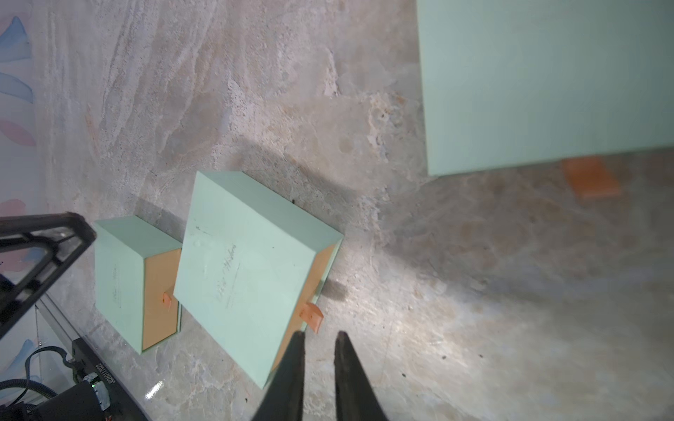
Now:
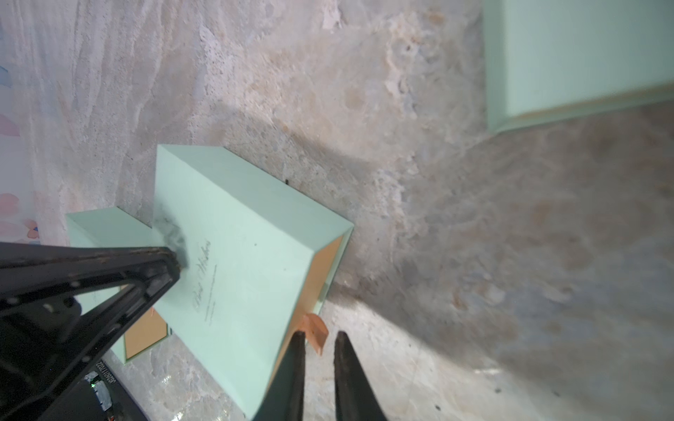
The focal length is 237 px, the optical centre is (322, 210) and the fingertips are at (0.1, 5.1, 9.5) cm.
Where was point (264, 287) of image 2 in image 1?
[277, 279]
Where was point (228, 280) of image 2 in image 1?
[248, 274]
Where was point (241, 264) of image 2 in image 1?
[260, 263]
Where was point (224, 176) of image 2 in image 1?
[247, 197]
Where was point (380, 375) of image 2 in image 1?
[362, 353]
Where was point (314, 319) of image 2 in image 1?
[312, 307]
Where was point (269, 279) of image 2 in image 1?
[281, 274]
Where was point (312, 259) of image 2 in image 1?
[314, 258]
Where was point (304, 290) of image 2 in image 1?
[307, 283]
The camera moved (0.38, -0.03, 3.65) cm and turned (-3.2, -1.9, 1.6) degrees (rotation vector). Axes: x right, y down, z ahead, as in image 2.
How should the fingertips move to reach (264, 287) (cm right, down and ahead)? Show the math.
In image 1: (277, 279)
Lens distortion: small
Without the rotation = (277, 279) rotated by (3.2, 1.9, -1.6) degrees = (287, 266)
Disparity in x = 287 - 264 = 23 px
Pixels from centre = 287 - 322 = -35 px
Depth = (focal length × move right - pixels from centre × move ahead) / disparity = (237 × 0.38 - (-35) × 3.65) / 23 = (90.06 - (-127.75)) / 23 = 217.81 / 23 = 9.5 cm
Right of the camera ≈ -2.3 cm
Down from the camera ≈ 2.9 cm
Offset = (right, down, depth) - fingertips = (-2.3, 2.9, 9.5) - (0.1, 5.1, 9.5) = (-2.4, -2.2, 0.0) cm
Would the fingertips close on that exact spot? no
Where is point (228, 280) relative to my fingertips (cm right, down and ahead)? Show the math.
In image 1: (248, 274)
Lens distortion: small
Without the rotation = (248, 274) rotated by (3.2, 1.9, -1.6) degrees = (259, 261)
Disparity in x = 259 - 228 = 31 px
Pixels from centre = 259 - 322 = -63 px
Depth = (focal length × move right - pixels from centre × move ahead) / disparity = (237 × 0.38 - (-63) × 3.65) / 31 = (90.06 - (-229.95)) / 31 = 320.01 / 31 = 10.3 cm
Right of the camera ≈ -4.1 cm
Down from the camera ≈ 2.8 cm
Offset = (right, down, depth) - fingertips = (-4.1, 2.8, 10.3) - (0.1, 5.1, 9.5) = (-4.2, -2.3, 0.8) cm
Would the fingertips close on that exact spot? no
